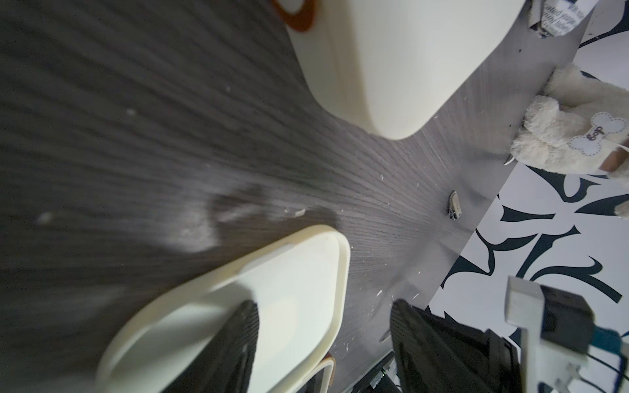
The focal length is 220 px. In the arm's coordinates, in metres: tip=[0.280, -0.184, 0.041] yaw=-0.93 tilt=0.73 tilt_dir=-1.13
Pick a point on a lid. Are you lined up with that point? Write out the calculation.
Lid: pixel (291, 276)
Going straight down, the gripper lands at: (293, 281)
Gap right in the picture ≈ 0.000 m
Gap up in the picture ≈ 0.005 m
Picture right, in the arm's axes = (cos(yaw), sin(yaw)) = (cos(-0.93), sin(-0.93)) = (0.598, -0.802)
Picture up, in the arm's axes = (-sin(yaw), cos(yaw)) = (0.802, 0.598)
Move = gap right * picture right + gap up * picture up = 0.000 * (0.598, -0.802) + 0.005 * (0.802, 0.598) = (0.004, 0.003) m
Goal = tip + move = (0.280, -0.184) + (0.004, 0.003) = (0.284, -0.181) m
Distance to move = sqrt(0.004^2 + 0.003^2) = 0.005 m
Lined up (within 0.02 m)? 0.005 < 0.02, so yes
